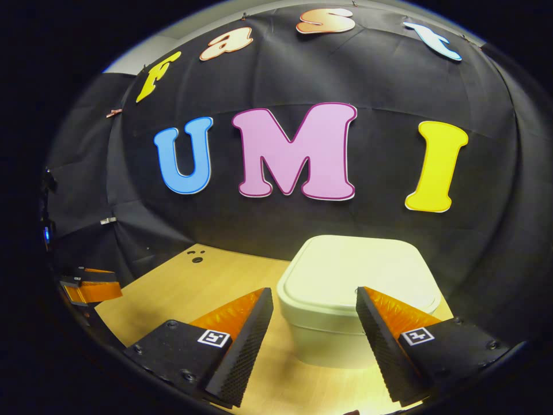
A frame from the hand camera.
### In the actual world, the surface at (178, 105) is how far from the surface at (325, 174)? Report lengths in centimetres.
62.1 cm.

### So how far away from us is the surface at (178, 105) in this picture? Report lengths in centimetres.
52.4 cm.

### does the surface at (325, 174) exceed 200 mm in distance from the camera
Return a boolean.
True

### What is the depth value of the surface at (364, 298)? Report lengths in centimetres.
10.7 cm.

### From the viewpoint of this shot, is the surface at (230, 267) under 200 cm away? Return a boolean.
True

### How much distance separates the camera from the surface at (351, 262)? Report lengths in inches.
9.1 in.

